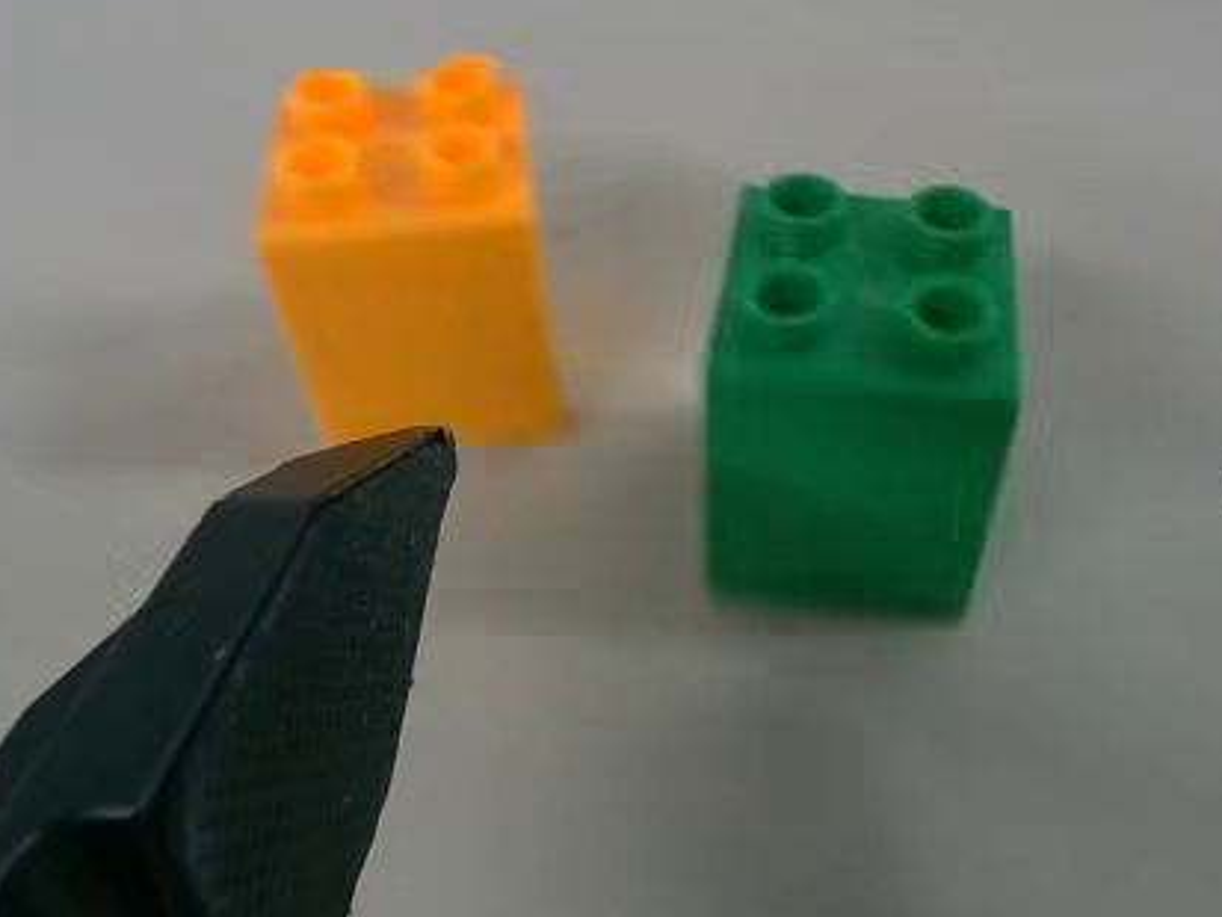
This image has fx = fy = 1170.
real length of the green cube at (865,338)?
4.8 centimetres
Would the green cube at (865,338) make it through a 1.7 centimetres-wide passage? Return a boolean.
false
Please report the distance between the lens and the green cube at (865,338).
12.2 centimetres
